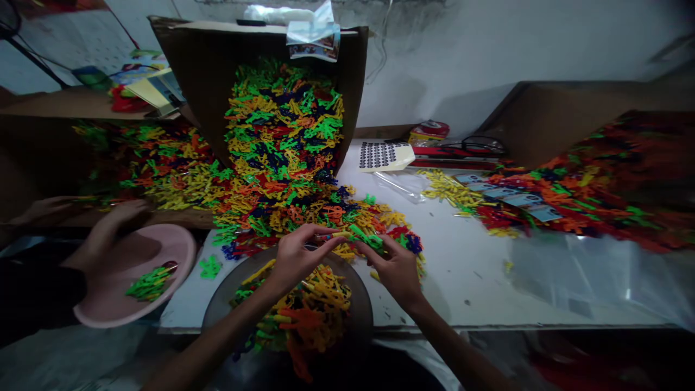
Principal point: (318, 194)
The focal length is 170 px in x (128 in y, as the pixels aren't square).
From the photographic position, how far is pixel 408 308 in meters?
0.23

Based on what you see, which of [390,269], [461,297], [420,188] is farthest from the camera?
[420,188]

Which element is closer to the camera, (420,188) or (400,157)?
(420,188)

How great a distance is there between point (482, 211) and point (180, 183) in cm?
120.3

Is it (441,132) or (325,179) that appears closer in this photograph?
(325,179)

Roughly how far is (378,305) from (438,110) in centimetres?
130.6

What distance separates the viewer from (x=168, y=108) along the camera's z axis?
23.17 inches

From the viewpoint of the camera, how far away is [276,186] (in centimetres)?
62.6

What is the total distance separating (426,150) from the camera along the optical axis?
2.838 ft

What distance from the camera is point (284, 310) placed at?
0.34 metres

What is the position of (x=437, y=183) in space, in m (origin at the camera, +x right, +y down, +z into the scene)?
(0.548, -0.066, 0.790)

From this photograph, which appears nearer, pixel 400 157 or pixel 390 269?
pixel 390 269

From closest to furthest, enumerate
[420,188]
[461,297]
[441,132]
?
[461,297]
[420,188]
[441,132]

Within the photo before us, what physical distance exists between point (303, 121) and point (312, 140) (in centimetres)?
9.8

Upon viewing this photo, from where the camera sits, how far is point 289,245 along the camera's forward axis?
0.825ft

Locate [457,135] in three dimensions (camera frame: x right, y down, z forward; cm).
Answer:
(83.0, -46.4, 102.5)

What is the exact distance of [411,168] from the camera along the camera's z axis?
2.939 ft

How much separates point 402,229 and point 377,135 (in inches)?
35.95

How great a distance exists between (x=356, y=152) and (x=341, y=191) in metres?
0.44

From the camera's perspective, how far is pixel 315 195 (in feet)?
2.14

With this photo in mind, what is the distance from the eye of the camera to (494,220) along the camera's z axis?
0.62 meters

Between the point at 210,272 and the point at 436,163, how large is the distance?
1.09 metres

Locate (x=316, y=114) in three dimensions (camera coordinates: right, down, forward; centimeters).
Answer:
(-0.8, -41.4, 66.6)
